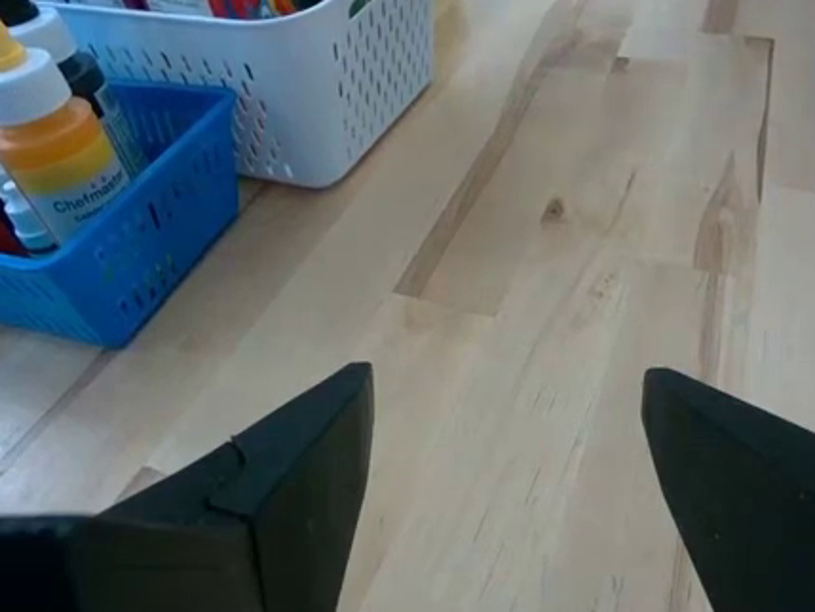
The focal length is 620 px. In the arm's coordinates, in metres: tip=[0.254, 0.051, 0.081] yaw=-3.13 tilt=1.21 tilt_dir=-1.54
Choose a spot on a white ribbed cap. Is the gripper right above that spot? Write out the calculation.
White ribbed cap: pixel (16, 95)
Spot straight below the gripper: (507, 588)
Offset right in the picture ≈ -0.148 m
Offset up in the picture ≈ 0.113 m
Picture right, in the arm's axes = (cos(yaw), sin(yaw)) = (cos(-3.13), sin(-3.13)) = (-1.000, -0.012)
Picture up, in the arm's axes = (-sin(yaw), cos(yaw)) = (0.012, -1.000)
Move = offset right × picture right + offset up × picture up = -0.148 × (-1.000, -0.012) + 0.113 × (0.012, -1.000) = (0.149, -0.111) m
New position = tip + move = (0.254, 0.051) + (0.149, -0.111) = (0.403, -0.060) m
Length of the move = √(0.149² + (-0.111)²) = 0.186 m
Lined up (within 0.02 m)? 0.186 ≥ 0.02, so no
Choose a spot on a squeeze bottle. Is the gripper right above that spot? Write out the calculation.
Squeeze bottle: pixel (44, 137)
Spot straight below the gripper: (507, 588)
Offset right in the picture ≈ -0.146 m
Offset up in the picture ≈ 0.113 m
Picture right, in the arm's axes = (cos(yaw), sin(yaw)) = (cos(-3.13), sin(-3.13)) = (-1.000, -0.012)
Picture up, in the arm's axes = (-sin(yaw), cos(yaw)) = (0.012, -1.000)
Move = offset right × picture right + offset up × picture up = -0.146 × (-1.000, -0.012) + 0.113 × (0.012, -1.000) = (0.147, -0.111) m
New position = tip + move = (0.254, 0.051) + (0.147, -0.111) = (0.401, -0.060) m
Length of the move = √(0.147² + (-0.111)²) = 0.184 m
Lined up (within 0.02 m)? 0.184 ≥ 0.02, so no
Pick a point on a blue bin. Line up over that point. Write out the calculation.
Blue bin: pixel (82, 295)
Spot straight below the gripper: (507, 588)
Offset right in the picture ≈ -0.138 m
Offset up in the picture ≈ 0.083 m
Picture right, in the arm's axes = (cos(yaw), sin(yaw)) = (cos(-3.13), sin(-3.13)) = (-1.000, -0.012)
Picture up, in the arm's axes = (-sin(yaw), cos(yaw)) = (0.012, -1.000)
Move = offset right × picture right + offset up × picture up = -0.138 × (-1.000, -0.012) + 0.083 × (0.012, -1.000) = (0.139, -0.081) m
New position = tip + move = (0.254, 0.051) + (0.139, -0.081) = (0.393, -0.030) m
Length of the move = √(0.139² + (-0.081)²) = 0.161 m
Lined up already (within 0.02 m)? 0.161 ≥ 0.02, so no
